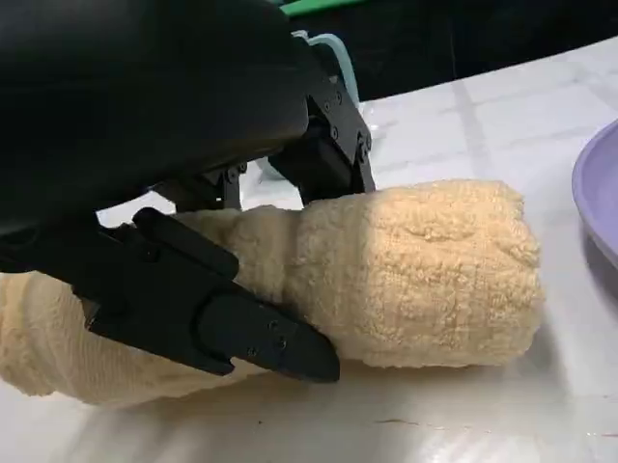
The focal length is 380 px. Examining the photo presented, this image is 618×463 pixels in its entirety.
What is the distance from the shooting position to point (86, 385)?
0.385ft

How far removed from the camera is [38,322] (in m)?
0.117

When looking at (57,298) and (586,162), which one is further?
(586,162)

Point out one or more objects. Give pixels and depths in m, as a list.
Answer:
- towel (406, 275): 0.106 m

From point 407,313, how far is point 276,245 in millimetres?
43

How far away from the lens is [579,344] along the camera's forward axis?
122 millimetres

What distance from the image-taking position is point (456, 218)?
0.110m

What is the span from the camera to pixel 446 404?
4.74 inches

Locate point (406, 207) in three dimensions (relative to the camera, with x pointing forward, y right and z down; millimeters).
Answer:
(113, 27, -8)

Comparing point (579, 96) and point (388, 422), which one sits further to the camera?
point (579, 96)

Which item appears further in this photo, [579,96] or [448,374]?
[579,96]

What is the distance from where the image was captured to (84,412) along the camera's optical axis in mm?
174

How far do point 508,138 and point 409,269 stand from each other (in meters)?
0.196

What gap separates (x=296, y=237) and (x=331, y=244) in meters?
0.011

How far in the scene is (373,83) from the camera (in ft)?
2.104

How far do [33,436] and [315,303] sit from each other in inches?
6.31

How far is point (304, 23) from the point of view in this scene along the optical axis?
2.010 ft

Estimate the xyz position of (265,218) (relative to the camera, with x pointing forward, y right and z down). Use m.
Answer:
(0.121, -0.016, -0.005)
